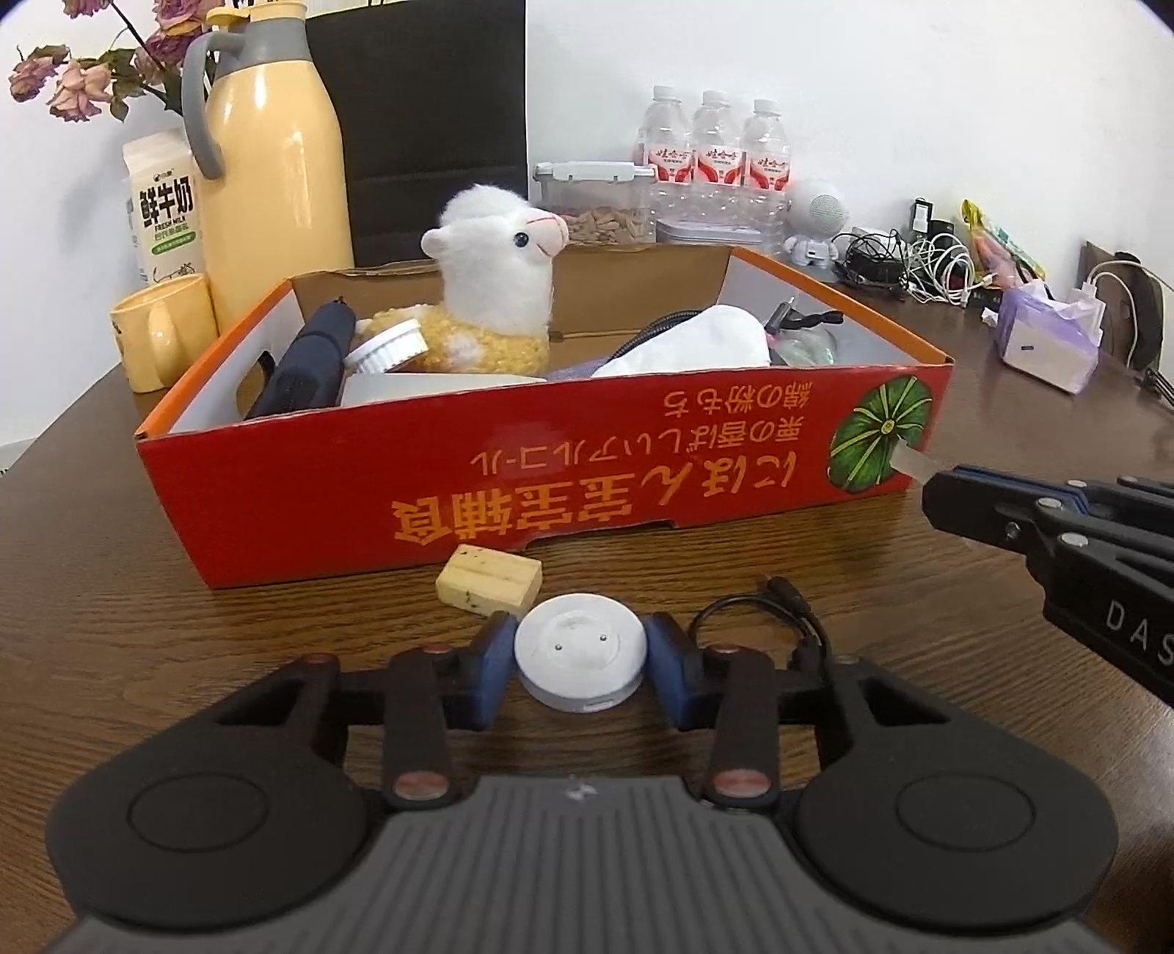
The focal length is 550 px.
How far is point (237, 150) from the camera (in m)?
0.30
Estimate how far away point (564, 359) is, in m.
0.35
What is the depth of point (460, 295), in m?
0.24
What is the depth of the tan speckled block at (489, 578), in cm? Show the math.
True size ≈ 2.3 cm
Opposite edges: (480, 616), (496, 550)
Apparent size = √((496 − 480)² + (616 − 550)²) = 68 px
Distance from the camera = focal length × true size / apparent size = 550 × 2.3 / 68 = 18.6 cm
